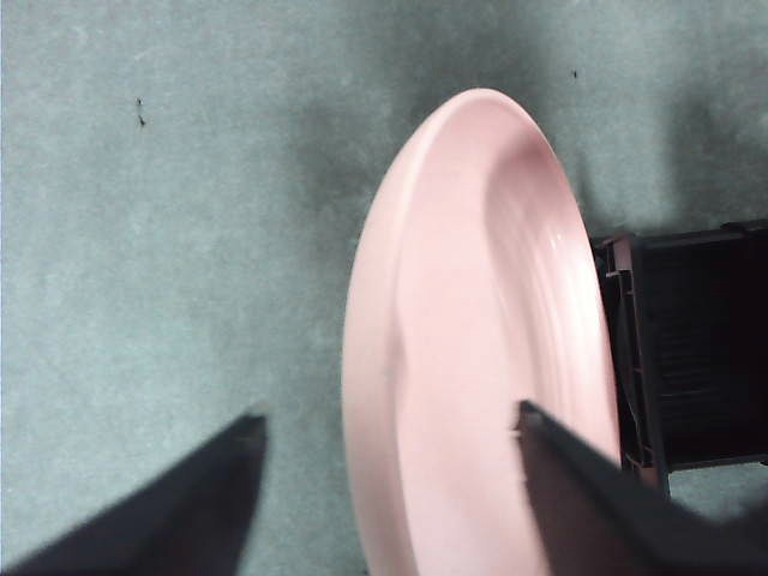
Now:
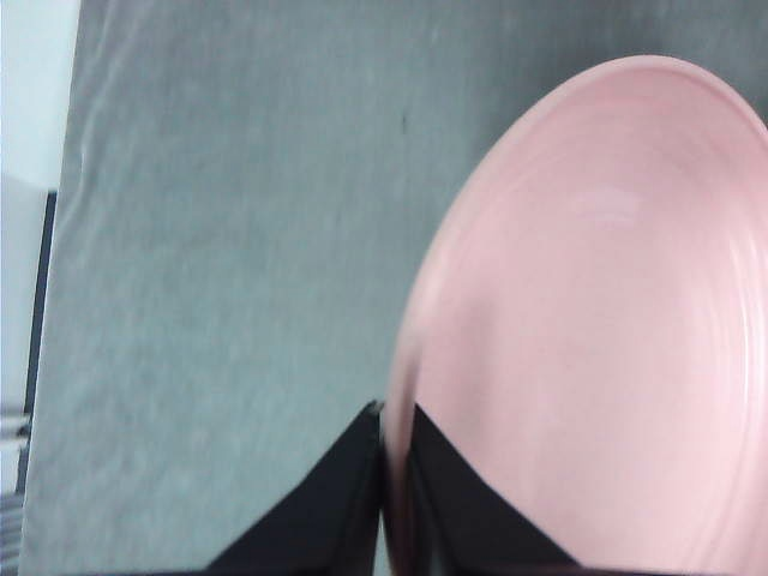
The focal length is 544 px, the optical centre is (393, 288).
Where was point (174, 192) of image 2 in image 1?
out of view
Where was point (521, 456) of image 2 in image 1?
moved
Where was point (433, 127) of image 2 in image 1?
[192, 138]
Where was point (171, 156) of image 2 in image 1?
out of view
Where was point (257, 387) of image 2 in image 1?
out of view
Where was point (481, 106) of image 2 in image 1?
[261, 106]
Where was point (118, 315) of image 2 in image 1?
out of view
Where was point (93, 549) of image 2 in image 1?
out of view
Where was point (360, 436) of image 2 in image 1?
on the gripper
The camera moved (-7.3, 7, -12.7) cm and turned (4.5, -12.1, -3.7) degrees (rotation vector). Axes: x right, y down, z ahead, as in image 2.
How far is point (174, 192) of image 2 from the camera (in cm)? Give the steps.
Same point in image 1: out of view, so can't triangulate
Depth by eye ~ 50.2 cm
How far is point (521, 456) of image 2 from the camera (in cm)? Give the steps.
Same point in image 1: it moved, so can't triangulate
Depth by eye ~ 14.3 cm
